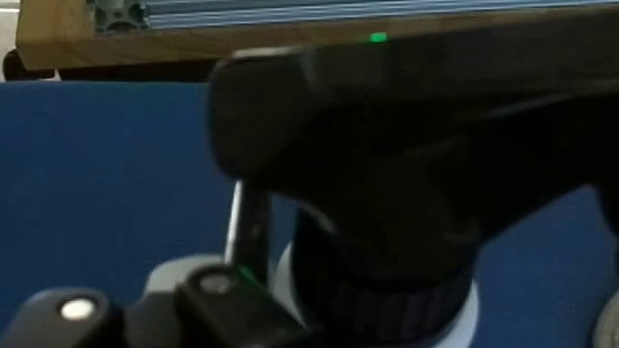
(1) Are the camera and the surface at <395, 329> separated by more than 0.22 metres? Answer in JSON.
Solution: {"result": false}
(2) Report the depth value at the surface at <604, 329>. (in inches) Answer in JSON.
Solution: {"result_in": 14.1}
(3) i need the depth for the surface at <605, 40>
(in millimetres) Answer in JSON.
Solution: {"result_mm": 107}
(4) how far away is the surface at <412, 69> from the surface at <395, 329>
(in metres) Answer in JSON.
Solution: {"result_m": 0.052}
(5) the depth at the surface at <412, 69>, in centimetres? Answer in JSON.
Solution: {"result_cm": 10.5}
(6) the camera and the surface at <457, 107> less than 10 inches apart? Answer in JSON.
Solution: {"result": true}
